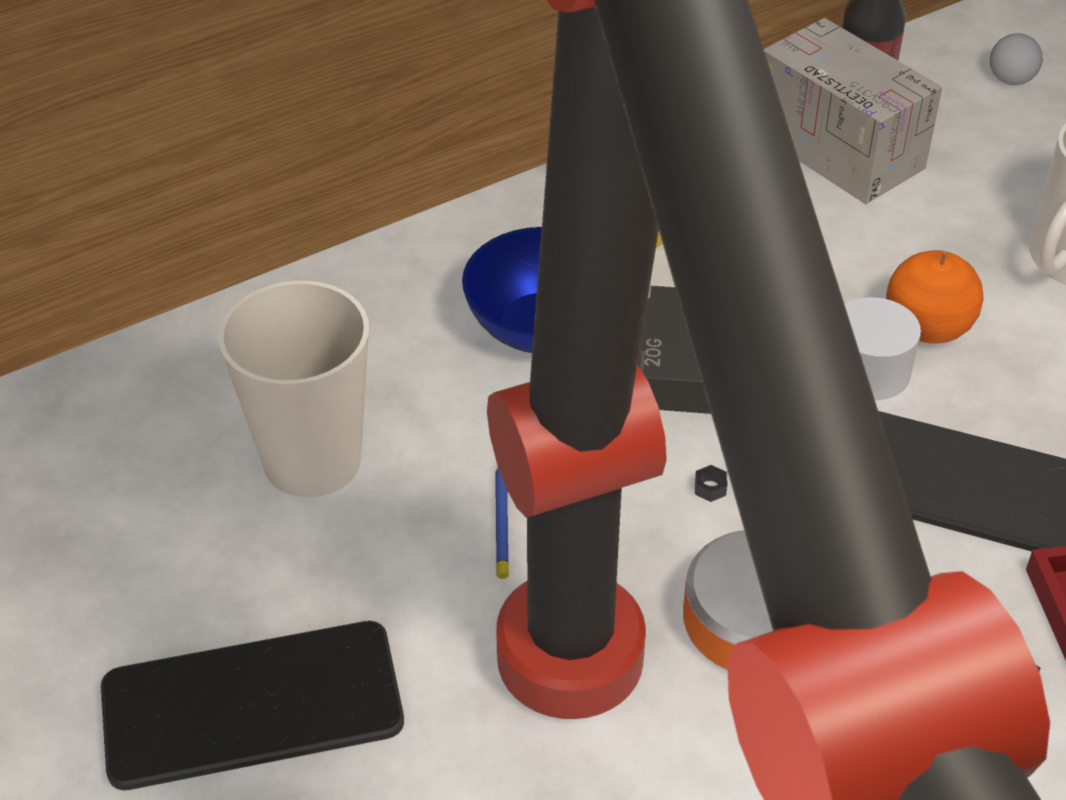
* **the nut at (x=712, y=476) depth (from camera):** 103.8 cm
* **closer to viewer the surface at (x=306, y=383) vs the box at (x=853, y=109):** the surface at (x=306, y=383)
* **closer: the pen at (x=501, y=527) or the ball at (x=1015, y=59):** the pen
* **shallower of the surface at (x=609, y=382) and the surface at (x=1049, y=207):** the surface at (x=609, y=382)
